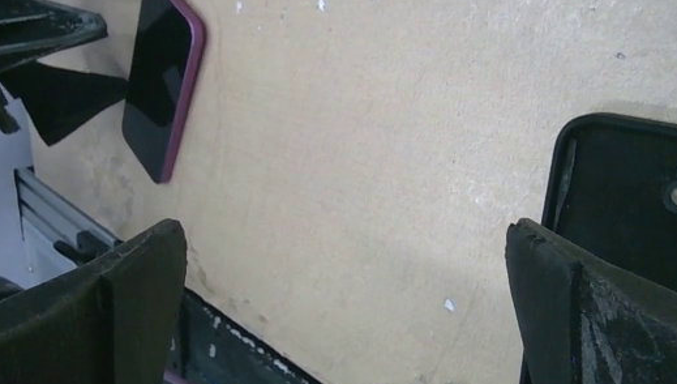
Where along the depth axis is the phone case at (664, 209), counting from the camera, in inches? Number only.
7.6

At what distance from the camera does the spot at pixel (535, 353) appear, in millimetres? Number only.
127

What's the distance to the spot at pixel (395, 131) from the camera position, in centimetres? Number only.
27.4

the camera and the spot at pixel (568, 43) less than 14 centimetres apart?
Nope.

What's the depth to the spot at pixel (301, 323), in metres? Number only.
0.364

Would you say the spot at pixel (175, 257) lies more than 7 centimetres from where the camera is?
Yep.

